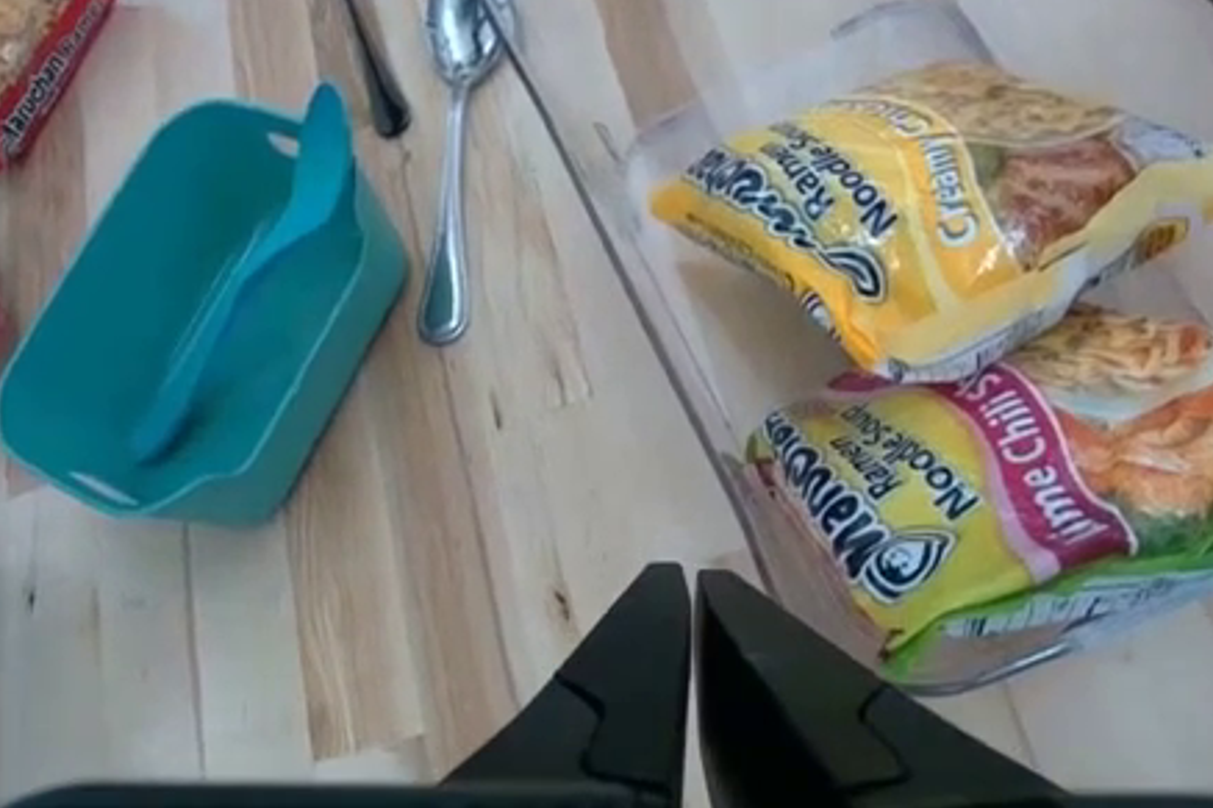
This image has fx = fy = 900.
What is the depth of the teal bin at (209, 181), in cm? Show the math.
Physical size ≈ 11.4 cm
Opposite edges: (85, 247), (337, 405)
Size in pixels = √((337 − 85)² + (405 − 247)²) = 297 px
Depth = focal length × physical size ÷ size in pixels = 900 × 11.4 ÷ 297 = 34.5 cm
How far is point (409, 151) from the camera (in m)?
0.391
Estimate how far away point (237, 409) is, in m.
0.371
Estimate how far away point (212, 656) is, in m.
0.340
